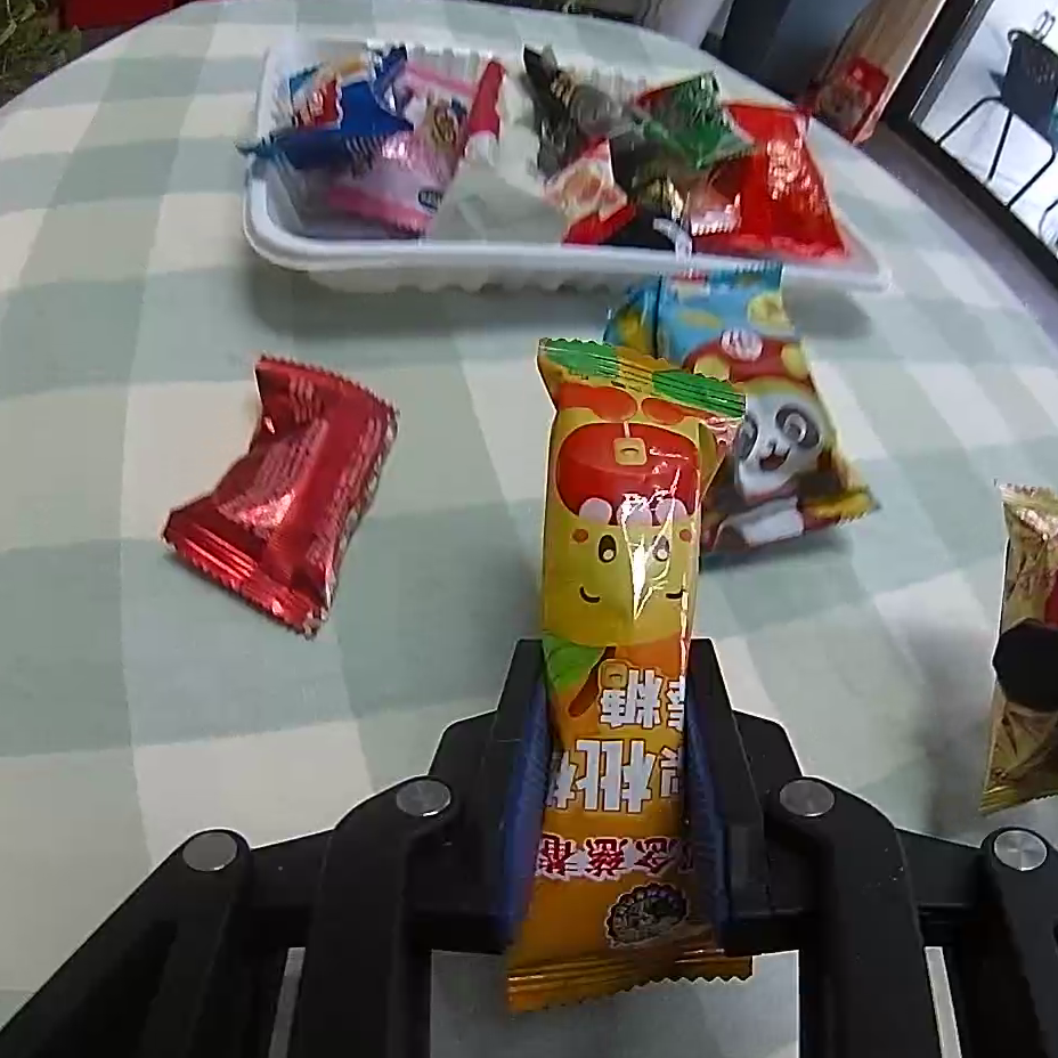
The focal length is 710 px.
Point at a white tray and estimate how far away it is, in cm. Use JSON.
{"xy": [346, 255], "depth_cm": 21.2}
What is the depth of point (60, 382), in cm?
18.4
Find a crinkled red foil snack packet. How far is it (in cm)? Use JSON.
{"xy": [269, 532], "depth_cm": 17.0}
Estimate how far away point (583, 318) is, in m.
0.284
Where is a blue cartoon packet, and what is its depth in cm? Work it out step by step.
Pixel: (782, 481)
Edge pixels: (681, 275), (789, 538)
Span in pixels = sqrt((789 - 681)^2 + (538 - 275)^2) = 284 px
Physical span: about 9.4 cm
Depth = focal length * physical span / span in pixels = 710 * 9.4 / 284 = 23.5 cm
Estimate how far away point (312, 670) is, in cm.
16.6
